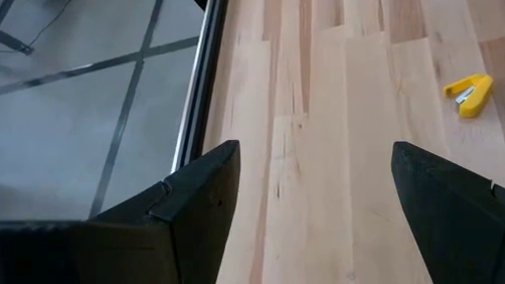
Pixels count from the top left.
How far should the hand move laterally to line up with the small yellow stapler? A rough figure will do. Reply in plain English.
Answer:
I need to move sideways to line up with the small yellow stapler, and the move is 15cm right.
Robot, how far forward along the gripper's pointing direction is the small yellow stapler from your fingertips? A rough figure will do. Reply in plain English.
Answer:
In the pointing direction, the distance still to close between the jaws and the small yellow stapler is 18cm.
